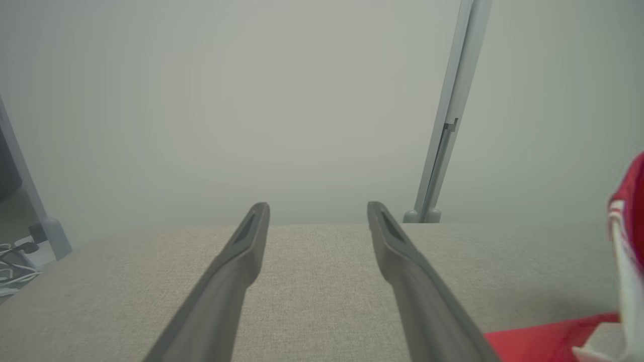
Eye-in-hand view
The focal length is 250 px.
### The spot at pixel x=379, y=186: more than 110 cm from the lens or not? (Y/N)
N

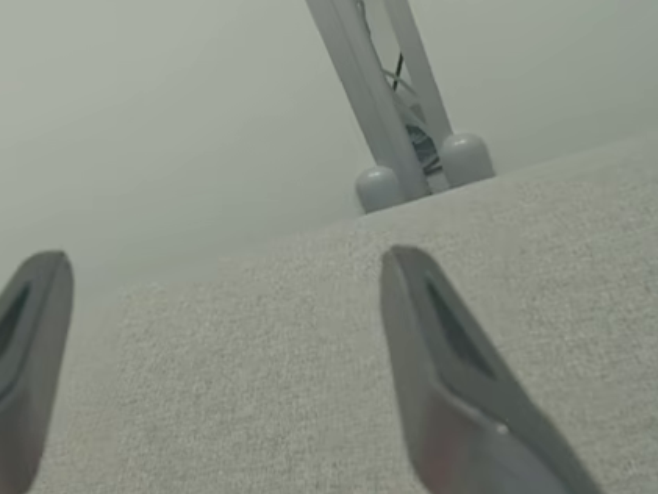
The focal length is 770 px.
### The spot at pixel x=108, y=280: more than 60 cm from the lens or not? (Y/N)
Y

